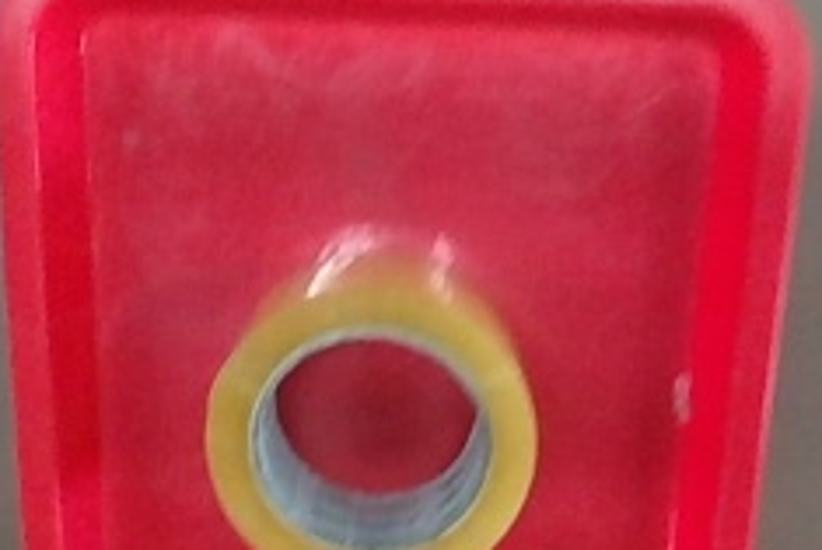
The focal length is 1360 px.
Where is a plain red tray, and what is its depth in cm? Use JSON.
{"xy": [571, 127], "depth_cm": 47.1}
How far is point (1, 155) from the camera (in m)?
0.445
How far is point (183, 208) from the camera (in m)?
0.480
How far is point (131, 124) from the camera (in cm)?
46.9
